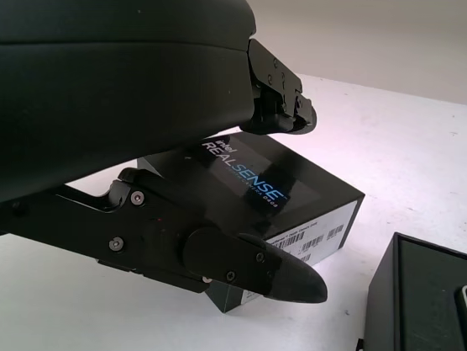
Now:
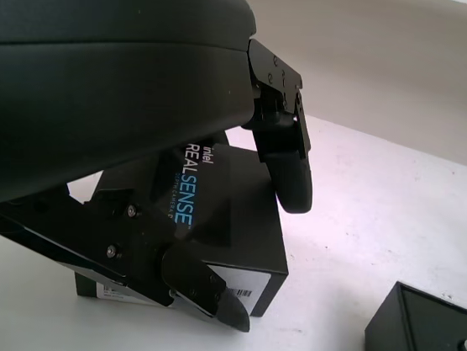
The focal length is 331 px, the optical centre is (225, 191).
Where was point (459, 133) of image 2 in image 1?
out of view
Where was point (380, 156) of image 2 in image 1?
[412, 114]
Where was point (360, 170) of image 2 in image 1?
[387, 130]
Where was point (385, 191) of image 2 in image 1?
[414, 149]
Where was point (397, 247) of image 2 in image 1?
[420, 204]
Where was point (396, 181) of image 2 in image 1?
[429, 137]
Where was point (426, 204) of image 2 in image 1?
[462, 158]
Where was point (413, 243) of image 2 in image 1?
[440, 200]
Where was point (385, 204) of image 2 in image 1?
[411, 162]
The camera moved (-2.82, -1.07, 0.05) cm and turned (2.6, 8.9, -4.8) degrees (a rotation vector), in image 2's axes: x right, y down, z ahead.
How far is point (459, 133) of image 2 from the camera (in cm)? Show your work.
Same point in image 1: out of view, so can't triangulate
Estimated depth ≈ 42.5 cm
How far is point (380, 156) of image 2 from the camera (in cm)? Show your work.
Same point in image 1: (412, 114)
Lens distortion: small
With the camera's turn undone = (412, 114) rotated by (-2.6, -8.9, 4.8) degrees = (353, 147)
Disparity in x = 353 - 380 = -27 px
Pixels from centre = 353 - 225 = 128 px
Depth = (focal length * move right - pixels from centre * move ahead) / disparity = (331 * (-2.82) - 128 * 0.05) / (-27) = (-933.42 - 6.4) / (-27) = -939.82 / (-27) = 34.8 cm
